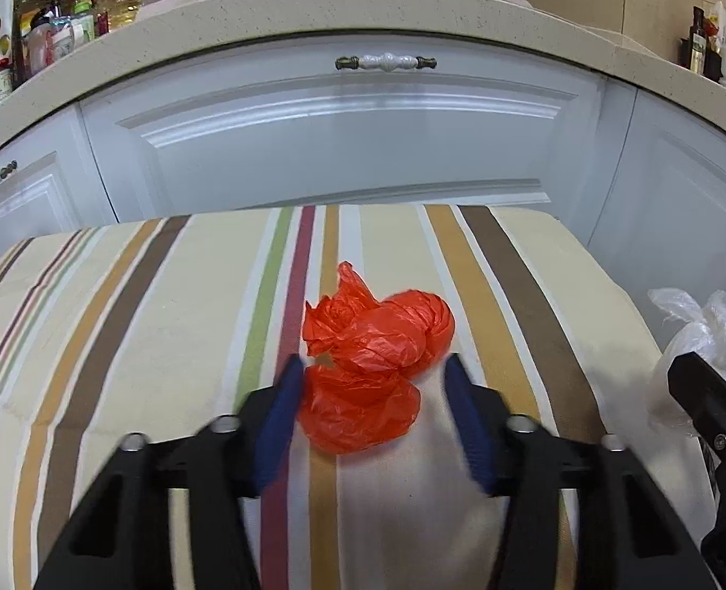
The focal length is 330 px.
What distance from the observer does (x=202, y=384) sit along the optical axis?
0.16 meters

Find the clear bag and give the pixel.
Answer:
[704,341]

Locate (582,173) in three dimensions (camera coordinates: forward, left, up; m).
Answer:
(0.493, -0.420, 0.229)

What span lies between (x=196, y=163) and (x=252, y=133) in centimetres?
8.3

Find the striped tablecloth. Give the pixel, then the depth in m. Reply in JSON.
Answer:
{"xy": [110, 336], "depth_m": 0.179}

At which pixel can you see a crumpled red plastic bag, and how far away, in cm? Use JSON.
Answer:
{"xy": [375, 341], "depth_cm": 12.5}

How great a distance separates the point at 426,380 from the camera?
0.528 ft

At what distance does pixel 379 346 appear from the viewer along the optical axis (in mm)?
124

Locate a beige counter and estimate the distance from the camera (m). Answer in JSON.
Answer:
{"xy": [375, 7], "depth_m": 0.250}

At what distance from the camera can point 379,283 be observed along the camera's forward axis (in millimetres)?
212

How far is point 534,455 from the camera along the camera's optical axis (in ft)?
0.21

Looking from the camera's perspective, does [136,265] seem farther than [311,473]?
Yes

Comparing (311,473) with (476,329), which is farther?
(476,329)

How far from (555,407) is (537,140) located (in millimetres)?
460

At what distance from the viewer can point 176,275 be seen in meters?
0.22

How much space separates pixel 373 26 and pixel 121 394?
40.1 cm

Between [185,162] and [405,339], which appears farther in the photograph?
[185,162]

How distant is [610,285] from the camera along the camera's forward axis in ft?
0.67

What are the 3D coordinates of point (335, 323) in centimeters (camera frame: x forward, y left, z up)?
(13.5, 1.1, -1.2)

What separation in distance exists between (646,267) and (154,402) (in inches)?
26.22

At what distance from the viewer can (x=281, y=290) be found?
0.21 m
